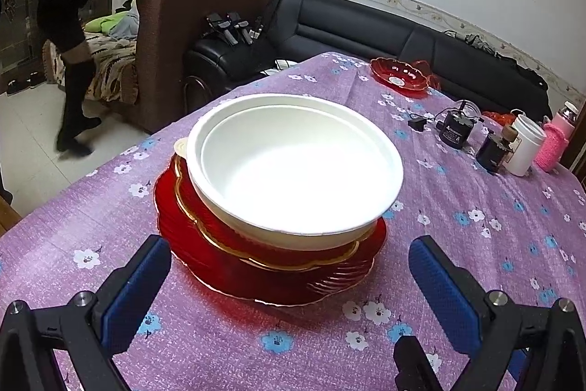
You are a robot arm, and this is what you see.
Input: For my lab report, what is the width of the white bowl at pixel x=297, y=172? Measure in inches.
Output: around 5.4 in
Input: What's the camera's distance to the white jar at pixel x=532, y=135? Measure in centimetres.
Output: around 40.1 cm
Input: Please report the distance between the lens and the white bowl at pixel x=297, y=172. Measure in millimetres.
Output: around 252 mm
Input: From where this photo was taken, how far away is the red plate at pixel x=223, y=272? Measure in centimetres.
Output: around 17.1 cm
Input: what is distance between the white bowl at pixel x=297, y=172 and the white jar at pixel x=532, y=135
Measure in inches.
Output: around 19.5 in
